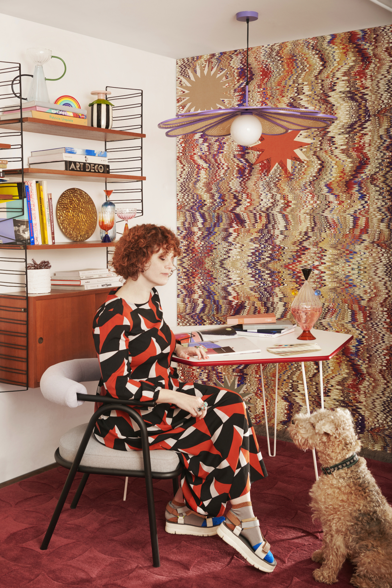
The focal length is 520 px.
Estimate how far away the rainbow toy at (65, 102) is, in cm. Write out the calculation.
Opposite edges: (54, 102), (80, 106)
Physical size ≈ 14.8 cm
Size in pixels = √((80 − 54)² + (106 − 102)²) = 26 px
Depth = focal length × physical size ÷ size in pixels = 520 × 14.8 ÷ 26 = 296.0 cm
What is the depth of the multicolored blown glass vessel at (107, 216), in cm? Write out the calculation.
Opposite edges: (106, 189), (107, 242)
Physical size ≈ 31.6 cm
Size in pixels = √((107 − 106)² + (242 − 189)²) = 53 px
Depth = focal length × physical size ÷ size in pixels = 520 × 31.6 ÷ 53 = 310.0 cm
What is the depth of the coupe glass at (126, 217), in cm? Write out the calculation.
Opposite edges: (124, 208), (124, 233)
Physical size ≈ 15.6 cm
Size in pixels = 233 − 208 = 25 px
Depth = focal length × physical size ÷ size in pixels = 520 × 15.6 ÷ 25 = 324.5 cm
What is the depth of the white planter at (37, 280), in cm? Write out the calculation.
Opposite edges: (39, 269), (39, 294)
Physical size ≈ 12.7 cm
Size in pixels = 294 − 269 = 25 px
Depth = focal length × physical size ÷ size in pixels = 520 × 12.7 ÷ 25 = 264.2 cm
